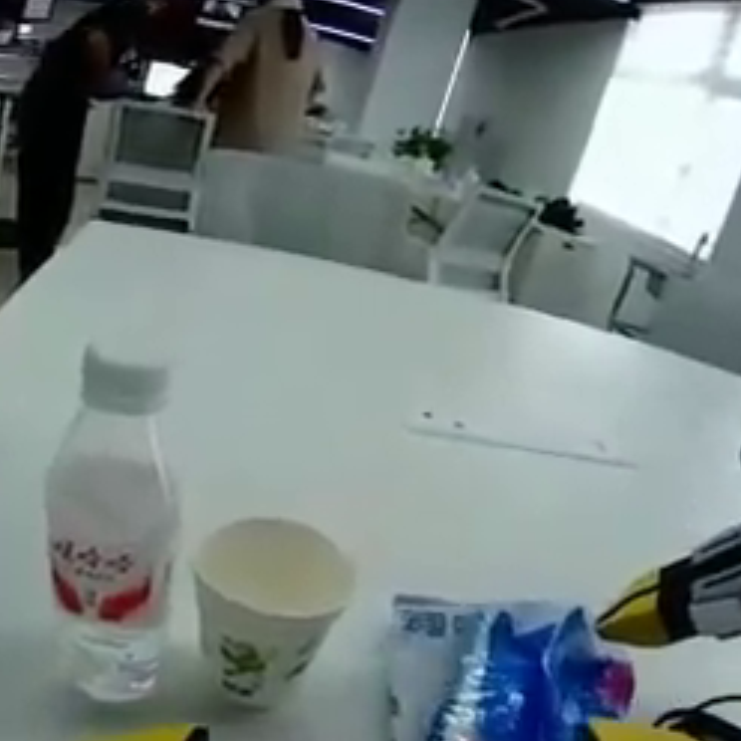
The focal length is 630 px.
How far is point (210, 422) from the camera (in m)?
0.529
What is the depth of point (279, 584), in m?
0.298
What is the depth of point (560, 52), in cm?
463.2
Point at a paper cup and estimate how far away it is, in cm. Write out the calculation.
Position in the image: (270, 578)
Edge pixels: (194, 564), (320, 643)
Size in the image = √((320 − 194)² + (643 − 564)²) = 149 px
Physical size ≈ 6.7 cm
Depth = focal length × physical size ÷ size in the image = 630 × 6.7 ÷ 149 = 28.3 cm
